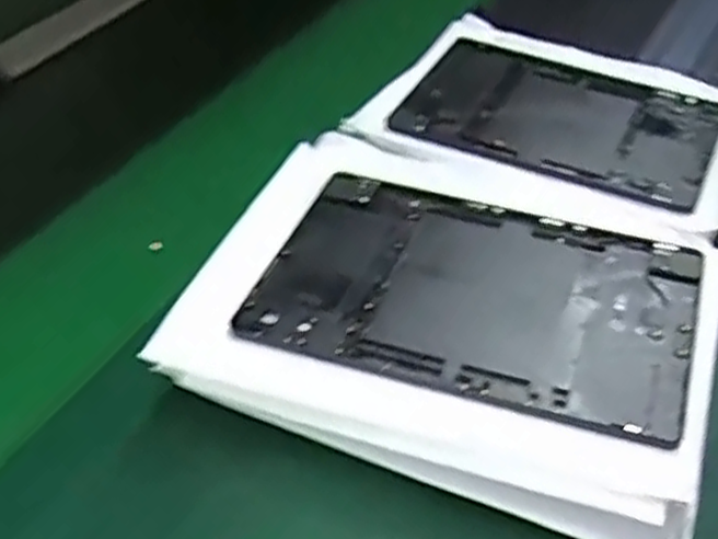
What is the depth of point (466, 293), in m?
0.467
